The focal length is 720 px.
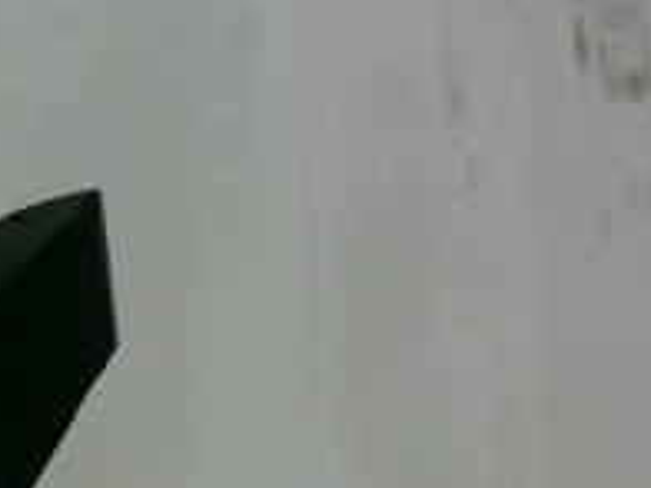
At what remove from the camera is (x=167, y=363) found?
0.21m

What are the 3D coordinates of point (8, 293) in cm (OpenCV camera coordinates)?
(-3.2, 0.5, 7.6)

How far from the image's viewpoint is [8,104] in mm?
225

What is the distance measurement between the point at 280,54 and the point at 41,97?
76mm

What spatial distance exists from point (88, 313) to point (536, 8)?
178 millimetres

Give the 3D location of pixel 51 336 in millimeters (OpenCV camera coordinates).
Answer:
(-31, 10, 85)

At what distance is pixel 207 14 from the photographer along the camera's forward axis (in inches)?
8.85

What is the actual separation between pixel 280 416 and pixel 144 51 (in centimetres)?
11.9

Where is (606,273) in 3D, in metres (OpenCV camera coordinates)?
(0.082, 0.009, 0.208)

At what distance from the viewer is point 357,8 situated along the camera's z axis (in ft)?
0.73

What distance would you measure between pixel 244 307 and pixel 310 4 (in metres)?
0.10

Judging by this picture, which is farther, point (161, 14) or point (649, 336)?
point (161, 14)

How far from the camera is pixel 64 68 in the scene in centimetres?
22.6

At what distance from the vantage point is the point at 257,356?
212 mm

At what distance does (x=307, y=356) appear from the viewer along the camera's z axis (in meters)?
0.21

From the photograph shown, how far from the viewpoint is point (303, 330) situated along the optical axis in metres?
0.21

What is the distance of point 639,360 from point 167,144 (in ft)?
0.50

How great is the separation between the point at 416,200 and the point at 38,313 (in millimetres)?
146

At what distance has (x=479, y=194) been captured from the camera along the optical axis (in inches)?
8.40
